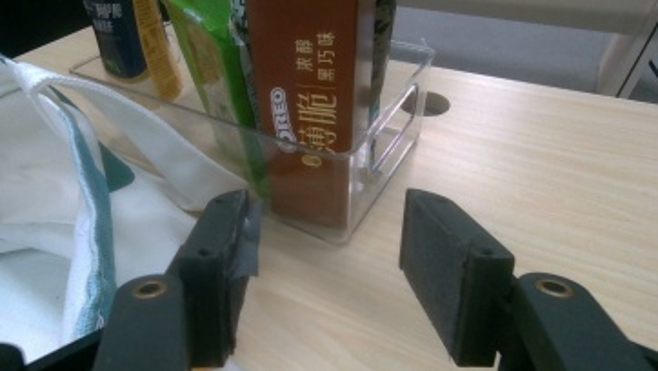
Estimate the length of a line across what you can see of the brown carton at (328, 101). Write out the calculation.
Real size ≈ 6.0 cm
Opposite edges: (259, 101), (368, 101)
Size in pixels = 368 - 259 = 109 px
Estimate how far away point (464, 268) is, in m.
0.073
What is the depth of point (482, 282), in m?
0.072
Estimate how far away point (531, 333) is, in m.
0.061
